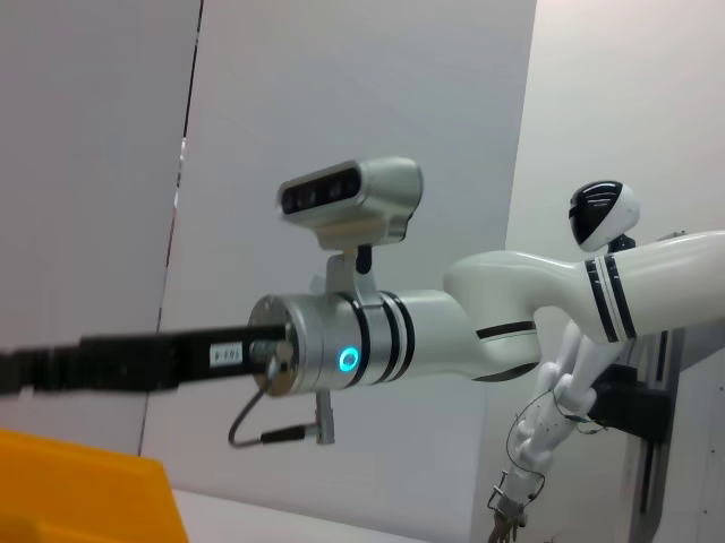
the spot at pixel x=536, y=482 depth (from camera): 6.3 ft
which nearer the spot at pixel x=82, y=83 vs the spot at pixel x=582, y=516: the spot at pixel x=82, y=83
farther from lens, the spot at pixel x=513, y=483 or the spot at pixel x=506, y=401: the spot at pixel x=506, y=401
Euclidean the spot at pixel x=536, y=482–the spot at pixel x=582, y=516: 1.4 ft
camera range to the spot at pixel x=704, y=28: 8.1 ft
